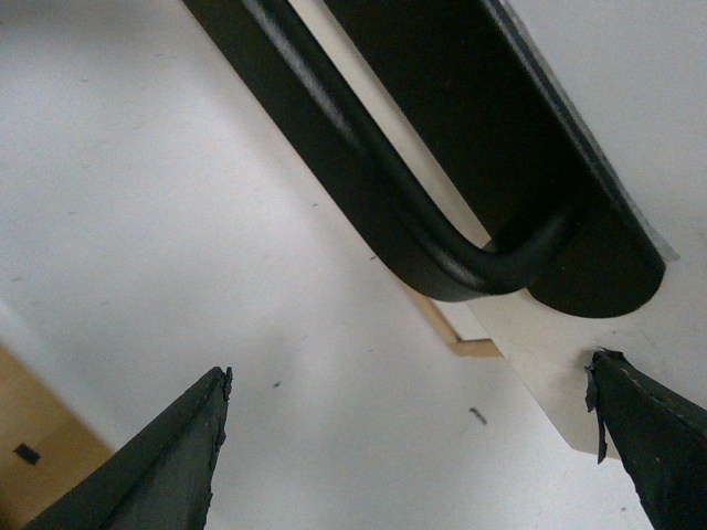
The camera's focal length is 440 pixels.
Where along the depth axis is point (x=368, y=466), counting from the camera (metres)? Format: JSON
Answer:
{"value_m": 0.235}
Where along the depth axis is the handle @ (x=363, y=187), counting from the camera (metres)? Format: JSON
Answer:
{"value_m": 0.072}
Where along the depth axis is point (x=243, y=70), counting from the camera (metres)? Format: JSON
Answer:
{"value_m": 0.075}
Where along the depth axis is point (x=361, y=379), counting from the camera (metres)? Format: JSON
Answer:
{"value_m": 0.242}
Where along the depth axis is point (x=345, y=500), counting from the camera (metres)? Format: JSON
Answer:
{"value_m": 0.226}
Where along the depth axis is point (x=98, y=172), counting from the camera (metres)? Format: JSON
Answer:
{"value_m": 0.203}
